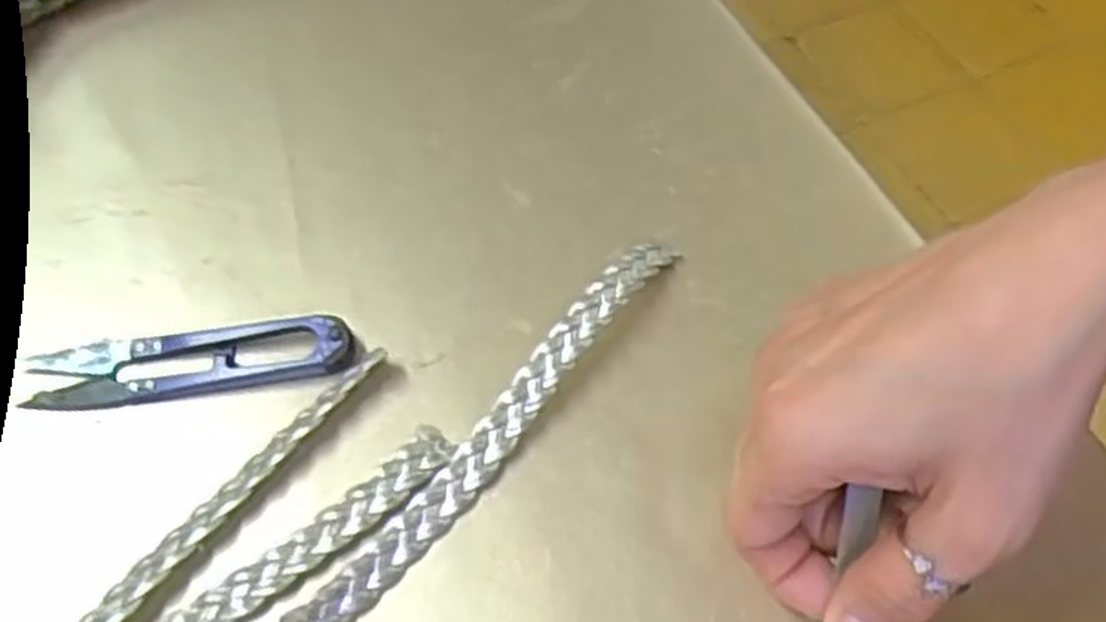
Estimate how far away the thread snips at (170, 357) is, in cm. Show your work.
Edges: (30, 396), (363, 351)
Real size ≈ 10.6 cm
Size in the image = sqrt((363 - 30)^2 + (396 - 351)^2) = 336 px
Focal length ≈ 990 px
Distance = focal length * real size / size in the image = 990 * 10.6 / 336 = 31.2 cm
